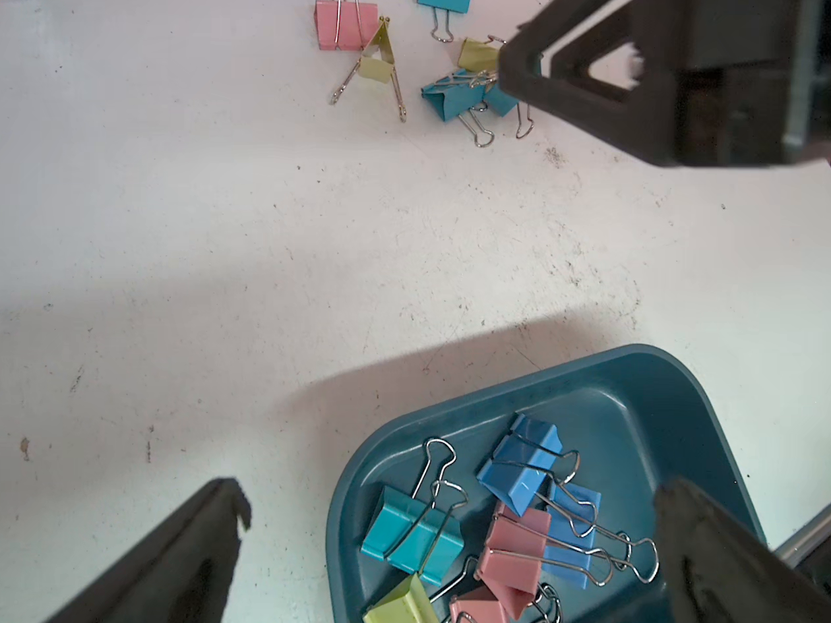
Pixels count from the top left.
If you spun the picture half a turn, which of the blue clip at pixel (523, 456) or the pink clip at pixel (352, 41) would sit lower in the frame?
the pink clip
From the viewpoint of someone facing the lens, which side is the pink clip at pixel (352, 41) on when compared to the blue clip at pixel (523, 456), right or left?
right
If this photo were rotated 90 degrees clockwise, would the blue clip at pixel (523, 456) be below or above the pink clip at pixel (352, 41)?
below
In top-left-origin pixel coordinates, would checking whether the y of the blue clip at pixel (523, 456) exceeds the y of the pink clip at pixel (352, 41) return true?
yes
